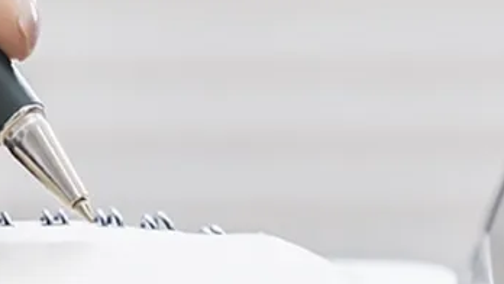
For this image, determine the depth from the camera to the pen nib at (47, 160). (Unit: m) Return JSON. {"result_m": 0.299}
